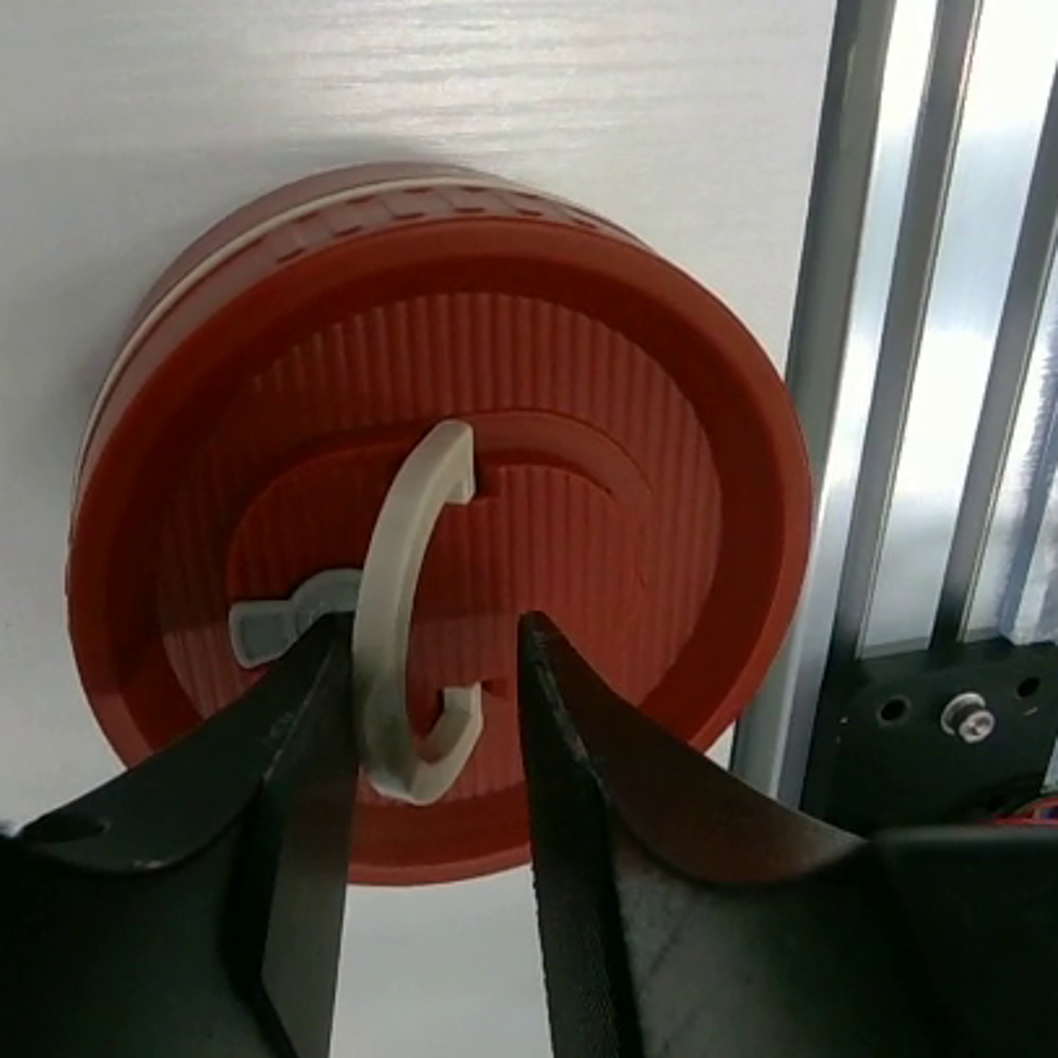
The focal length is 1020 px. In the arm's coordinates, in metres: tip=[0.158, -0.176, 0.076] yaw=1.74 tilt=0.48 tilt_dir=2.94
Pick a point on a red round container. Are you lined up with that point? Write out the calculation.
Red round container: pixel (370, 305)
Spot straight below the gripper: (428, 626)
Offset right in the image ≈ -0.007 m
Offset up in the image ≈ 0.048 m
Image right, in the arm's axes = (cos(yaw), sin(yaw)) = (cos(1.74), sin(1.74)) = (-0.168, 0.986)
Image up, in the arm's axes = (-sin(yaw), cos(yaw)) = (-0.986, -0.168)
Move = offset right · image right + offset up · image up = -0.007 · (-0.168, 0.986) + 0.048 · (-0.986, -0.168) = (-0.046, -0.015) m
Goal = tip + move = (0.158, -0.176) + (-0.046, -0.015) = (0.112, -0.191) m
Distance to move = √((-0.046)² + (-0.015)²) = 0.048 m
Lined up (within 0.02 m)? 0.048 ≥ 0.02, so no
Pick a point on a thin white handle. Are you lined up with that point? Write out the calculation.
Thin white handle: pixel (440, 474)
Spot straight below the gripper: (428, 626)
Offset right in the image ≈ 0.001 m
Offset up in the image ≈ 0.026 m
Image right, in the arm's axes = (cos(yaw), sin(yaw)) = (cos(1.74), sin(1.74)) = (-0.168, 0.986)
Image up, in the arm's axes = (-sin(yaw), cos(yaw)) = (-0.986, -0.168)
Move = offset right · image right + offset up · image up = 0.001 · (-0.168, 0.986) + 0.026 · (-0.986, -0.168) = (-0.026, -0.003) m
Goal = tip + move = (0.158, -0.176) + (-0.026, -0.003) = (0.132, -0.179) m
Distance to move = √((-0.026)² + (-0.003)²) = 0.026 m
Lined up (within 0.02 m)? 0.026 ≥ 0.02, so no
